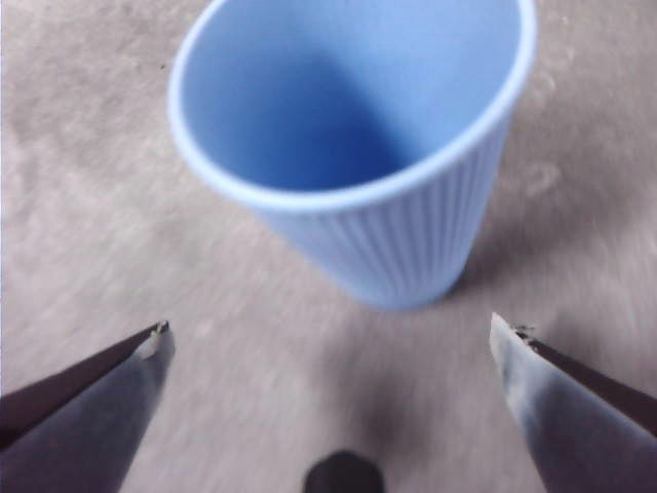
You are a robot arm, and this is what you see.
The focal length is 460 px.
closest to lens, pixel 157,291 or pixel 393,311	pixel 393,311
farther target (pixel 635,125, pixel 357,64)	pixel 635,125
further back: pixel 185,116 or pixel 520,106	pixel 520,106
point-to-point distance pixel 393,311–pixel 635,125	12.8 cm
